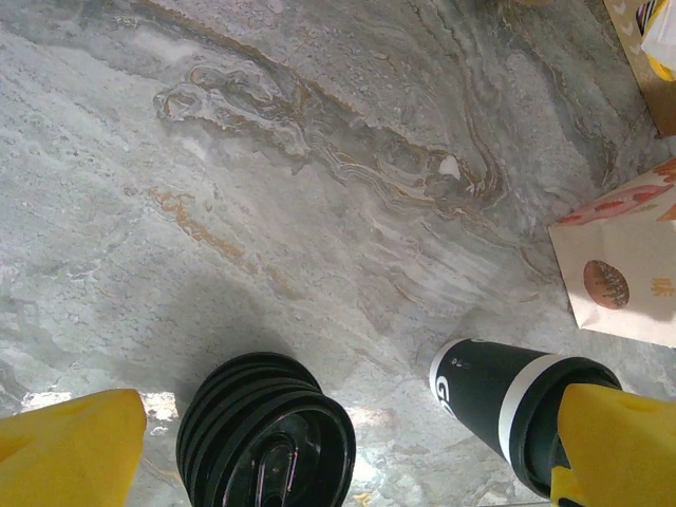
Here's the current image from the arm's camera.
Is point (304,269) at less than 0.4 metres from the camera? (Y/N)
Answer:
Y
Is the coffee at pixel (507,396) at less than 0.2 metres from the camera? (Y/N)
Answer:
N
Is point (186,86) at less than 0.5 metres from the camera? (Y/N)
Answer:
Y
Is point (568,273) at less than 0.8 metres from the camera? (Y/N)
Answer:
Y
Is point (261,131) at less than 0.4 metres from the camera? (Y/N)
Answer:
Y
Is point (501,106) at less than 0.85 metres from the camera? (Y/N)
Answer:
Y
